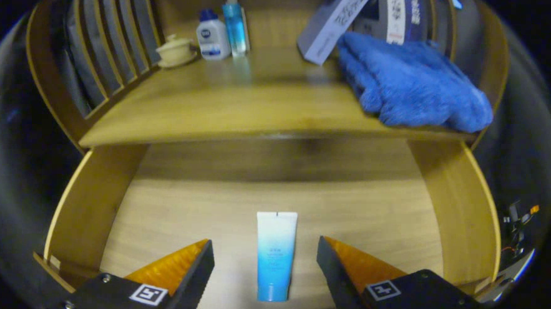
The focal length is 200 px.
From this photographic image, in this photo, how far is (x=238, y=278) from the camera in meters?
0.193

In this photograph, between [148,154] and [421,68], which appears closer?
[421,68]

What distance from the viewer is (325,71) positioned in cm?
28.6

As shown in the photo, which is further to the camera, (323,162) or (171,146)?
(171,146)

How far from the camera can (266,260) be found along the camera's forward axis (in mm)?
187

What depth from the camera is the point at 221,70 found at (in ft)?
1.033

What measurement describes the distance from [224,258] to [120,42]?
0.450 meters

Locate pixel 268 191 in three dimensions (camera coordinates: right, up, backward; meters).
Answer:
(-0.009, -0.059, -0.282)

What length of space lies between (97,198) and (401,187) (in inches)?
18.46

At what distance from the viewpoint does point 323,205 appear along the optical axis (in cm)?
26.2

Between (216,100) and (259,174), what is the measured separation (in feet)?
0.456

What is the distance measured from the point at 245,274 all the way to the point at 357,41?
0.353m

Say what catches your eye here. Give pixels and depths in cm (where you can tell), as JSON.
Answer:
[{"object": "wooden drawer", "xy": [87, 209]}, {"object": "small cream lidded cup", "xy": [175, 50], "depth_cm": 32.4}, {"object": "white bottle", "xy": [212, 35], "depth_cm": 31.5}, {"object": "countertop", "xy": [236, 103], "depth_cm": 22.3}, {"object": "grey box", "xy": [339, 15]}, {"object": "blue pump bottle", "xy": [234, 21], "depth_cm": 31.1}]

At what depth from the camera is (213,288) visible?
0.182 m

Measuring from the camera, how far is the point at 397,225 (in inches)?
9.01

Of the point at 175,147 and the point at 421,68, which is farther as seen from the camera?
the point at 175,147

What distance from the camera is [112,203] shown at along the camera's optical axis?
247mm

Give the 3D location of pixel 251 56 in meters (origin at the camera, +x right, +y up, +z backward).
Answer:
(-0.046, 0.228, -0.366)
